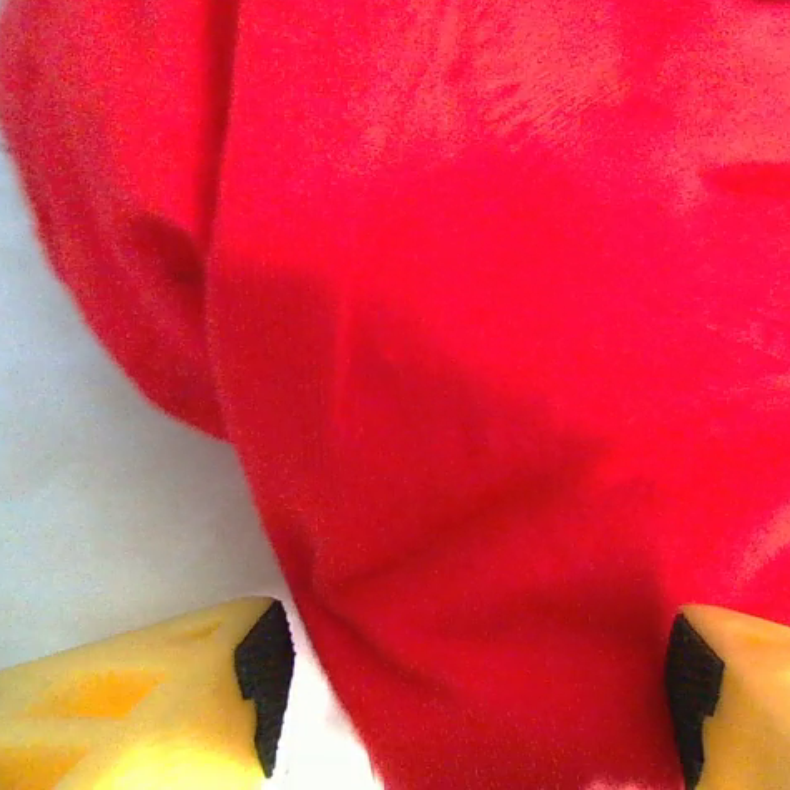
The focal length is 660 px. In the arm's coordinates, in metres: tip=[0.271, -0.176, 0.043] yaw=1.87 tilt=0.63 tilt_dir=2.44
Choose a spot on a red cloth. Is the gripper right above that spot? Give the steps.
Red cloth: pixel (584, 325)
Going straight down, the gripper lands at: (474, 632)
Offset right in the image ≈ 0.020 m
Offset up in the image ≈ 0.043 m
Image right, in the arm's axes = (cos(yaw), sin(yaw)) = (cos(1.87), sin(1.87)) = (-0.295, 0.956)
Image up, in the arm's axes = (-sin(yaw), cos(yaw)) = (-0.956, -0.295)
Move = offset right · image right + offset up · image up = 0.020 · (-0.295, 0.956) + 0.043 · (-0.956, -0.295) = (-0.047, 0.006) m
New position = tip + move = (0.271, -0.176) + (-0.047, 0.006) = (0.224, -0.170) m
Length of the move = √((-0.047)² + 0.006²) = 0.047 m
Lined up (within 0.02 m)? 0.047 ≥ 0.02, so no
